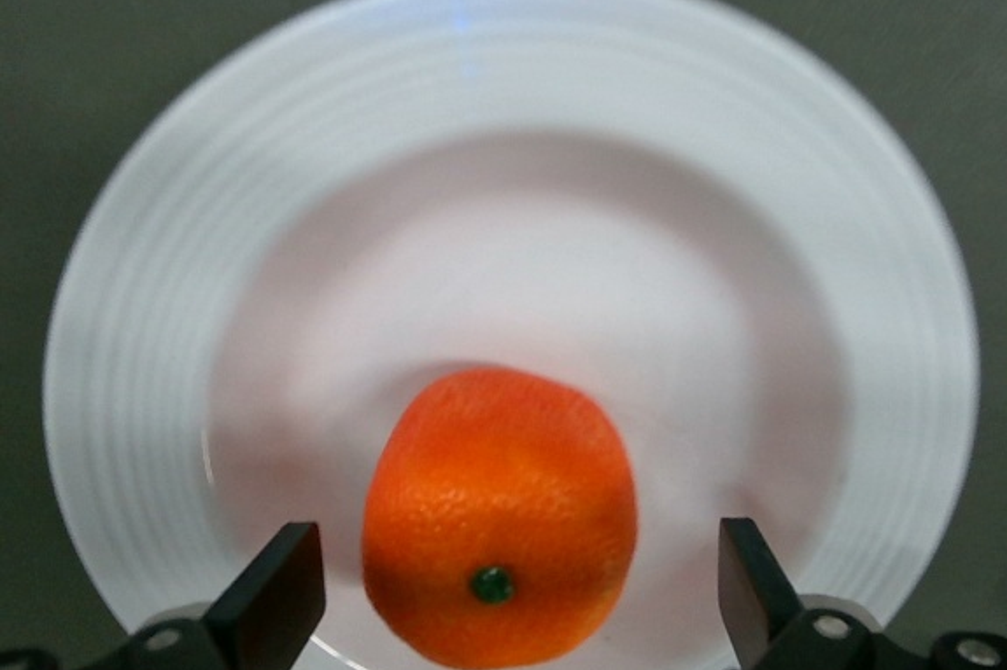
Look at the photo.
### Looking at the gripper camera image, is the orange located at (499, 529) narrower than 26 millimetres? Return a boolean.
false

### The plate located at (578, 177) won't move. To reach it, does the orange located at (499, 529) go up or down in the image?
up

